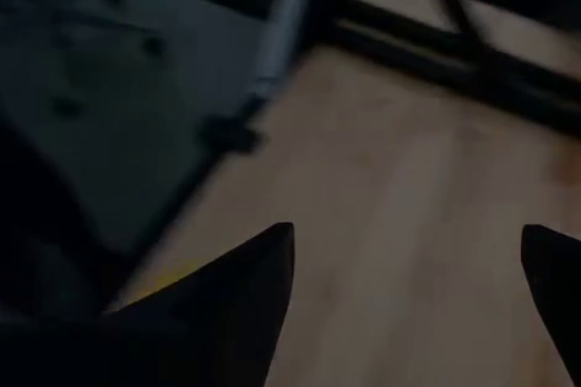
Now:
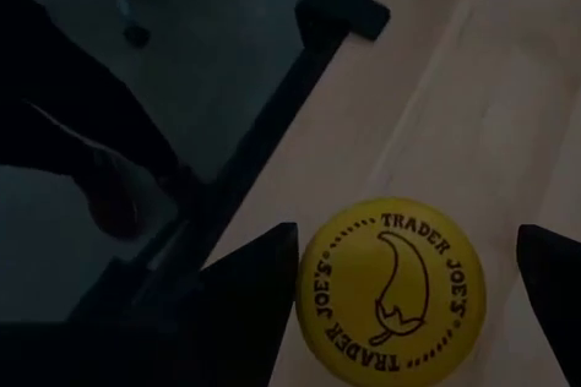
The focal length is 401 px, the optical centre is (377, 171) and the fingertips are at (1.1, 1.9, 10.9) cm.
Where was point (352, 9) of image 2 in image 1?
[235, 133]
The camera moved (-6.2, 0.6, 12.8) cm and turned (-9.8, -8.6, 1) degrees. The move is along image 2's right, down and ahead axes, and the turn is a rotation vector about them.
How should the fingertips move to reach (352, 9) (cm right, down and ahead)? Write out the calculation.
In image 1: (235, 133)
Lens distortion: small
With the camera's turn undone = (235, 133) rotated by (9.8, 8.6, -1) degrees = (295, 67)
Shift in y = 67 - 9 = 58 px
Pixels from centre = 67 - 171 = -104 px
Depth = (focal length * move down - pixels from centre * move ahead) / shift = (401 * 0.6 - (-104) * 12.8) / 58 = (240.6 - (-1331.2)) / 58 = 1571.8 / 58 = 27.1 cm
Right of the camera = (x - centre x) * depth / focal length = (352 - 377) * 27.1 / 401 = -1.7 cm
Down from the camera = (y - centre y) * depth / focal length = (9 - 171) * 27.1 / 401 = -10.9 cm
Offset = (right, down, depth) - fingertips = (-1.7, -10.9, 27.1) - (1.1, 1.9, 10.9) = (-2.8, -12.8, 16.2) cm
Between the fingers? no
